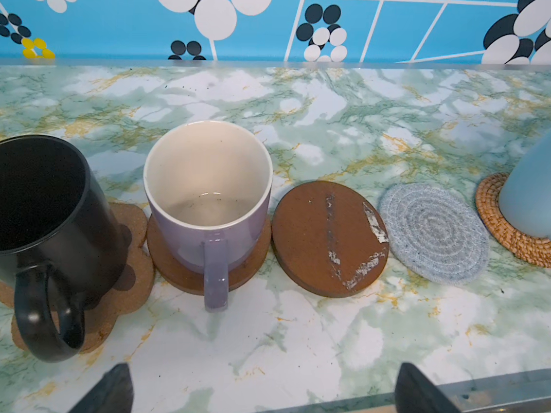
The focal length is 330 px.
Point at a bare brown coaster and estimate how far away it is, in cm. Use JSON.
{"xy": [330, 236], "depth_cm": 30.0}
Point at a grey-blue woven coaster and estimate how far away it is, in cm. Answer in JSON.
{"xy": [437, 234], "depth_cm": 31.8}
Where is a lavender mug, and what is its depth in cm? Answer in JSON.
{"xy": [207, 166], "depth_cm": 27.4}
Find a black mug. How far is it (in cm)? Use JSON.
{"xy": [23, 208], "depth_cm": 23.9}
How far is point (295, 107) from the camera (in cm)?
40.9
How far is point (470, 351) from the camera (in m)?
0.267
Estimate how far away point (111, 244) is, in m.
0.240
